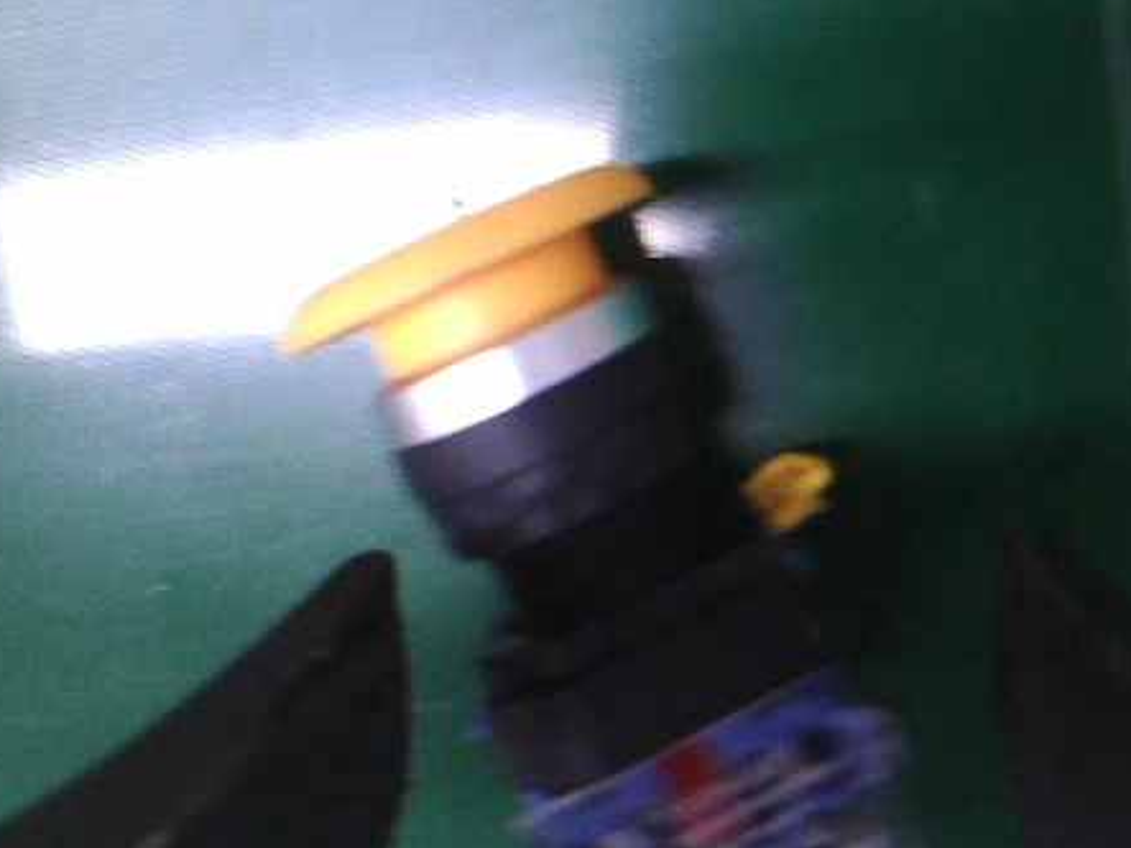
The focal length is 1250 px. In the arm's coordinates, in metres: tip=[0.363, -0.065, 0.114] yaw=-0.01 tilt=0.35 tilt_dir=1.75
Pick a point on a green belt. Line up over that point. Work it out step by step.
Green belt: pixel (902, 44)
Spot straight below the gripper: (726, 610)
Offset right in the image ≈ 0.020 m
Offset up in the image ≈ 0.060 m
Image right, in the arm's axes = (cos(yaw), sin(yaw)) = (cos(-0.01), sin(-0.01)) = (1.000, -0.010)
Image up, in the arm's axes = (-sin(yaw), cos(yaw)) = (0.010, 1.000)
Move = offset right × image right + offset up × image up = 0.020 × (1.000, -0.010) + 0.060 × (0.010, 1.000) = (0.021, 0.060) m
Target = tip + move = (0.363, -0.065) + (0.021, 0.060) = (0.384, -0.005) m
Length of the move = √(0.021² + 0.060²) = 0.064 m
Lined up before the move (within 0.02 m)? 0.064 ≥ 0.02, so no
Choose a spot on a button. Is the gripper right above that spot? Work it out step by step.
Button: pixel (570, 555)
Spot straight below the gripper: (726, 610)
Offset right in the image ≈ -0.016 m
Offset up in the image ≈ 0.006 m
Image right, in the arm's axes = (cos(yaw), sin(yaw)) = (cos(-0.01), sin(-0.01)) = (1.000, -0.010)
Image up, in the arm's axes = (-sin(yaw), cos(yaw)) = (0.010, 1.000)
Move = offset right × image right + offset up × image up = -0.016 × (1.000, -0.010) + 0.006 × (0.010, 1.000) = (-0.016, 0.006) m
Target = tip + move = (0.363, -0.065) + (-0.016, 0.006) = (0.347, -0.059) m
Length of the move = √((-0.016)² + 0.006²) = 0.017 m
Lined up (within 0.02 m)? 0.017 < 0.02, so yes
